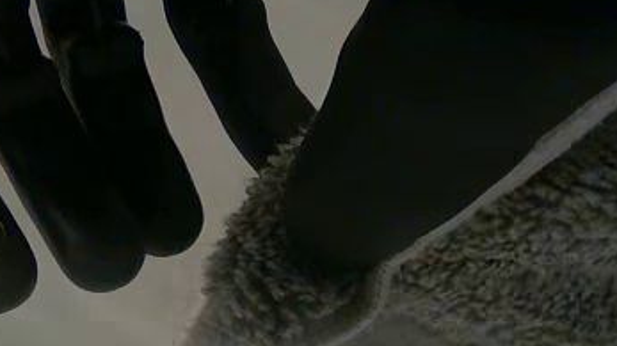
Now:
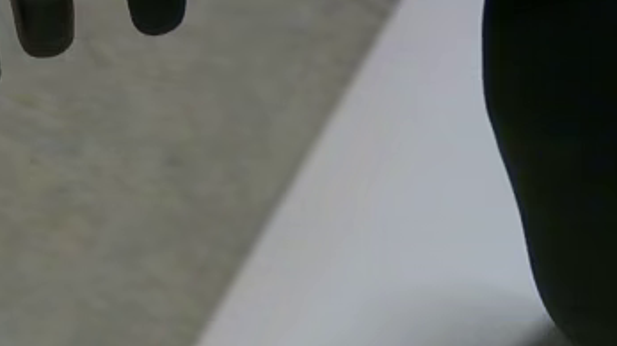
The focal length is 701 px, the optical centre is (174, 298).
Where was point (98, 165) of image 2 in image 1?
[189, 112]
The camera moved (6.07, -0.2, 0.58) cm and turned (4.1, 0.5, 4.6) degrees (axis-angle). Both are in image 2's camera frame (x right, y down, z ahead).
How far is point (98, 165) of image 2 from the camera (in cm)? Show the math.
Same point in image 1: (189, 112)
Lens distortion: small
With the camera's turn undone = (189, 112) rotated by (-4.1, -0.5, -4.6) degrees = (170, 164)
Shift in x = 170 - 98 = 72 px
Pixels from centre = 170 - 174 = -4 px
Depth = (focal length * move right - pixels from centre * move ahead) / shift = (701 * 6.07 - (-4) * 0.58) / 72 = (4255.07 - (-2.32)) / 72 = 4257.39 / 72 = 59.1 cm
